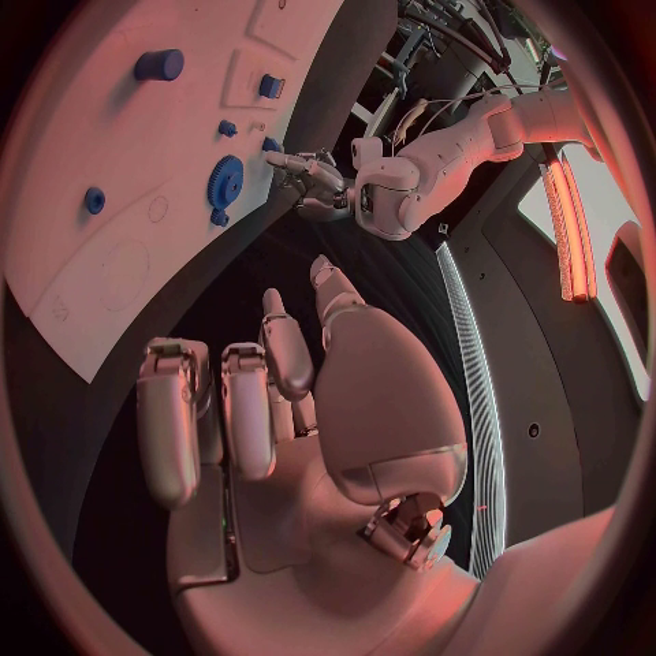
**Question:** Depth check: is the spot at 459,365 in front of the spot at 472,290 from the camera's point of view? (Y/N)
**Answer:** Y

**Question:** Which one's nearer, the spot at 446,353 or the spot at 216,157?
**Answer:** The spot at 216,157 is nearer the lens.

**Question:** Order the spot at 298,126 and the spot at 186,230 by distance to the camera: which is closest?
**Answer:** The spot at 186,230, by the look of it.

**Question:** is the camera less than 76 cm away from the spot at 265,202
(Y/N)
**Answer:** Y

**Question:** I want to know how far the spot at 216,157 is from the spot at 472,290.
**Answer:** ~215.6 cm

